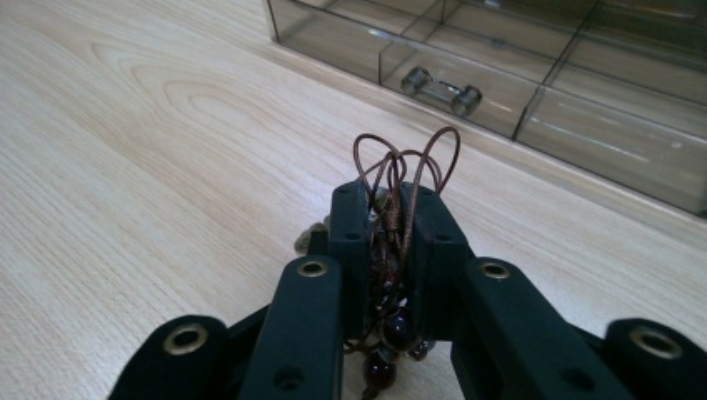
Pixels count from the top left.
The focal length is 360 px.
Q: From this vantage point, how far off is the spot at 531,90, in centimetres?
A: 14.0 centimeters
Q: From this vantage point, how far off is the small bar handle @ 441,92, in centimetres?
A: 15.9 centimeters
Q: From this vantage point, how far off is the spot at 542,62, in centimetres?
A: 19.2 centimeters
Q: From this vantage point, how far off is the spot at 467,277, in centimetres?
A: 6.9 centimeters
